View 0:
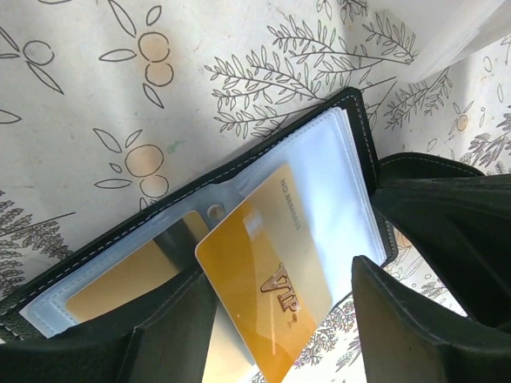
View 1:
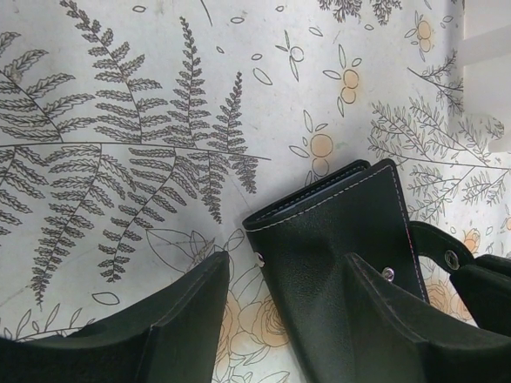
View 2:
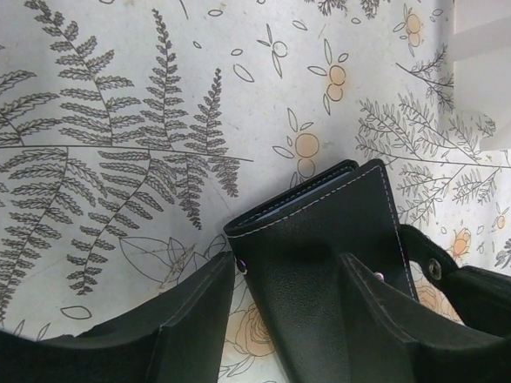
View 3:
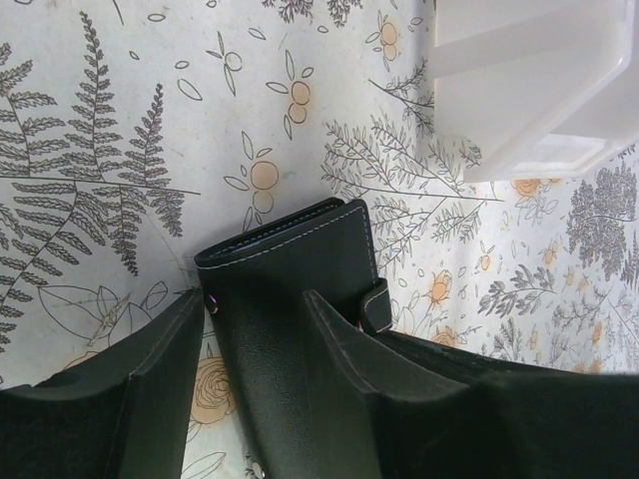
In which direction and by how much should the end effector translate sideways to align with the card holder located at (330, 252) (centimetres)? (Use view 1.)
Compared with the fingertips, the card holder located at (330, 252) sits off to the side by 1.9 cm right.
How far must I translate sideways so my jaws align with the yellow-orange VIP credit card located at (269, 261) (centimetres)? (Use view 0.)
The left/right displacement of the yellow-orange VIP credit card located at (269, 261) relative to the tool tip is 0.7 cm left.
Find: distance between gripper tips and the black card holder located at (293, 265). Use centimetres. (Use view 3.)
From the fingertips, the distance to the black card holder located at (293, 265) comes to 1.8 cm.
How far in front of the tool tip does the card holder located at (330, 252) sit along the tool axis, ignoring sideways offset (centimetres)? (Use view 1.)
Counting only the direction the gripper points, the card holder located at (330, 252) is ahead of the jaw tips by 0.8 cm.
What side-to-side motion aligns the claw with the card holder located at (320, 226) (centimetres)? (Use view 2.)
The lateral offset of the card holder located at (320, 226) from the gripper fingertips is 1.4 cm right.
